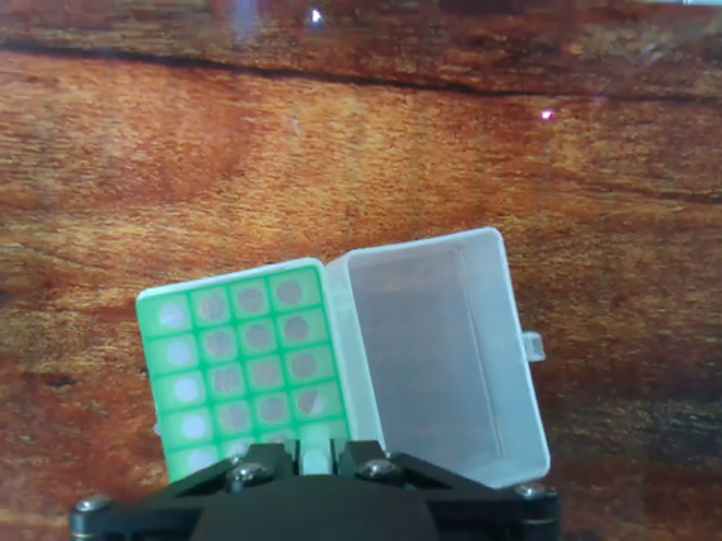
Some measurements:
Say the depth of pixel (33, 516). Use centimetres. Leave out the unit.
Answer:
47.4
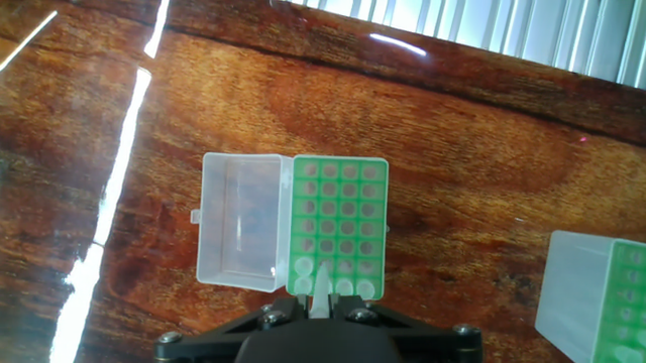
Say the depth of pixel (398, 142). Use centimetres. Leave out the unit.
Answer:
53.9
